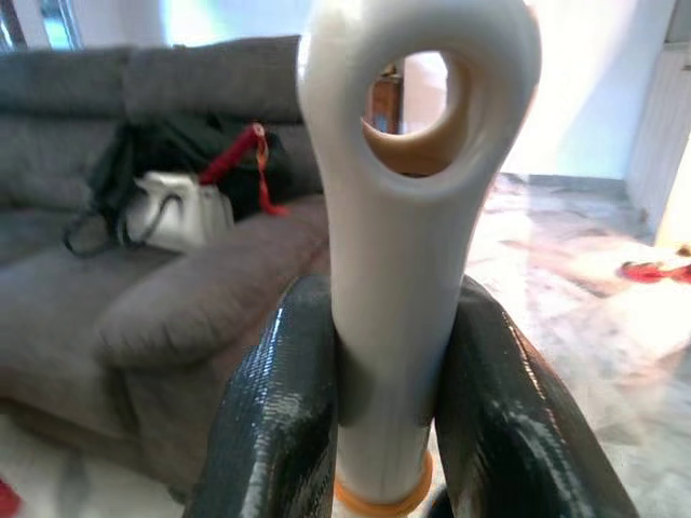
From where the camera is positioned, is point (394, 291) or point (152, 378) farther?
point (152, 378)

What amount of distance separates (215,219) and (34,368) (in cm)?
46.5

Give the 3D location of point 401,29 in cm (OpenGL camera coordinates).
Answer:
(0.9, 4.0, -7.7)

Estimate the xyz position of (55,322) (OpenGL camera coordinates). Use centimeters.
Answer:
(-57.4, -12.7, -85.6)

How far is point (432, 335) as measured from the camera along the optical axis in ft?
0.229

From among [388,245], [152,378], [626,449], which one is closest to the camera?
[388,245]

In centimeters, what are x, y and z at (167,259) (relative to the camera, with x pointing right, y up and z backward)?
(-42.1, -0.5, -102.1)

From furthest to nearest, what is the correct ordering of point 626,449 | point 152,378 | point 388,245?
point 626,449
point 152,378
point 388,245

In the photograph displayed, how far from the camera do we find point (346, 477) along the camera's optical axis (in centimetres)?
9.2

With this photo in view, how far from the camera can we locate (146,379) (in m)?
0.774

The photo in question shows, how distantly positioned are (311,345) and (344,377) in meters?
0.013

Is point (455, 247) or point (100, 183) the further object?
point (100, 183)

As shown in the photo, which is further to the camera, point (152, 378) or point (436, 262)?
point (152, 378)

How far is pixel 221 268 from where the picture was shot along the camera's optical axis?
79.7 cm

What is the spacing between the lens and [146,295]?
0.747 meters

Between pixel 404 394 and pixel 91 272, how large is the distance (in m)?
1.049

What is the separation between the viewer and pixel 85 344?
2.664 ft

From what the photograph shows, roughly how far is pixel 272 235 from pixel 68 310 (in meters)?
0.429

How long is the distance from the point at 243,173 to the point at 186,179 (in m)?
0.132

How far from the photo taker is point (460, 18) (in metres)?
0.075

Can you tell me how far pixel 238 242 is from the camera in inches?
34.27

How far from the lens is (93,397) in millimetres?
809

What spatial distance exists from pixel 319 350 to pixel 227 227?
1049 mm
